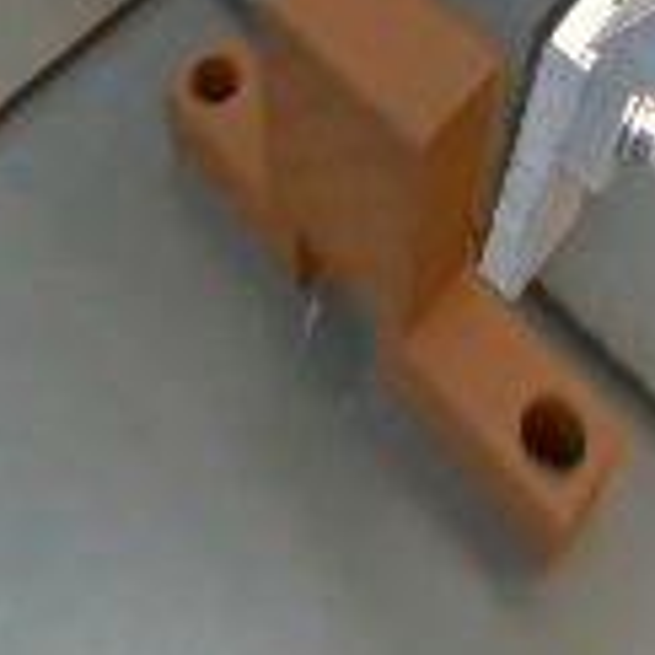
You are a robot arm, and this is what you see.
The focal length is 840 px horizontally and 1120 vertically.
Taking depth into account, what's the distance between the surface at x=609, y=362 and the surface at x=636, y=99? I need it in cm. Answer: 19.4 centimetres
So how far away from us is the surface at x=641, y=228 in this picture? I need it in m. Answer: 0.276 metres
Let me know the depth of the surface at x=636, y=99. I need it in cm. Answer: 10.9 centimetres
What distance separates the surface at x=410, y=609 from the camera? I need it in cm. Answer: 25.9 centimetres
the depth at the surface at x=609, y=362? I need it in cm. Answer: 29.2 centimetres
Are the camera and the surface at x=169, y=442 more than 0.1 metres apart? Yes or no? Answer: yes
